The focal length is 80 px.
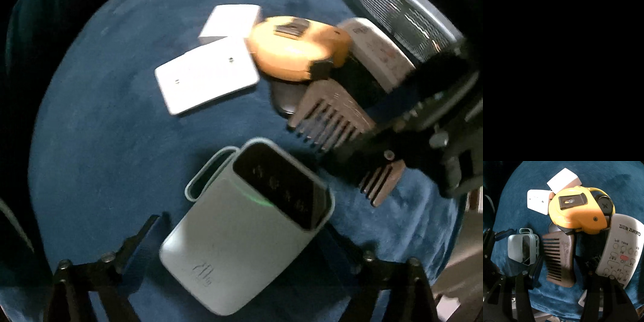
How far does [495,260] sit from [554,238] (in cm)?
33.6

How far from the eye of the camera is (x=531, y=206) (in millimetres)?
116

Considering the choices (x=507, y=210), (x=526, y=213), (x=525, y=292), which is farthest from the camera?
(x=507, y=210)

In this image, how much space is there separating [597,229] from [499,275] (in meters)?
0.16

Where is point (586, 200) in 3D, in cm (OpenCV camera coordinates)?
(2.7, -4.6, 7.5)

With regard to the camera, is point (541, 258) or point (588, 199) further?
point (541, 258)

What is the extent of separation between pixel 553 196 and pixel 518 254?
12.0 centimetres

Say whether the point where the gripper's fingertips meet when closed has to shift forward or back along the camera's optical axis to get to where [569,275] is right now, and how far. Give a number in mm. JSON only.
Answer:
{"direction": "back", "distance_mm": 27}

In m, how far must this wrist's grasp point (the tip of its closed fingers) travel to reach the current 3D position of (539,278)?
0.05

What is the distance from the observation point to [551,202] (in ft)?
0.29

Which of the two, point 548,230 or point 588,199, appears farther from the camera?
point 548,230

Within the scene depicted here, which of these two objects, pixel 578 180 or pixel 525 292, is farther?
pixel 578 180

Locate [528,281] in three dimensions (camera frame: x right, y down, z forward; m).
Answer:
(-0.038, 0.045, 0.068)

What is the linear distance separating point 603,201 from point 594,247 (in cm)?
6.4

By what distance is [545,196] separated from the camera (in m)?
0.10

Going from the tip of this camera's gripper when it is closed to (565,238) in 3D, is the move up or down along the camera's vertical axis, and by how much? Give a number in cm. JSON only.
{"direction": "up", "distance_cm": 3.8}

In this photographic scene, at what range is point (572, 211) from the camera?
7.8cm

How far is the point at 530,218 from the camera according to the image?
13.7 cm

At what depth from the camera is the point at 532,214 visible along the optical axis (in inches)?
5.31

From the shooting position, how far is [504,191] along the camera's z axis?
19.1 cm

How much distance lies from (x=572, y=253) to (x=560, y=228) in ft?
0.12

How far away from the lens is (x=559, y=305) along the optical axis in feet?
0.38

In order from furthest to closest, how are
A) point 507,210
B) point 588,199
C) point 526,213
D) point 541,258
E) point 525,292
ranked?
point 507,210
point 526,213
point 541,258
point 588,199
point 525,292

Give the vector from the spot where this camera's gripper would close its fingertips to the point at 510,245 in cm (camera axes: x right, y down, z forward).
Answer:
(-10.6, -2.3, 1.1)

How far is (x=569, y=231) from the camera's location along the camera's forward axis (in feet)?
0.29

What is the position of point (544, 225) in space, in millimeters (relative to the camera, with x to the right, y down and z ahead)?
(-33, -27, 126)

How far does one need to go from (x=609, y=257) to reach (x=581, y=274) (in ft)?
0.12
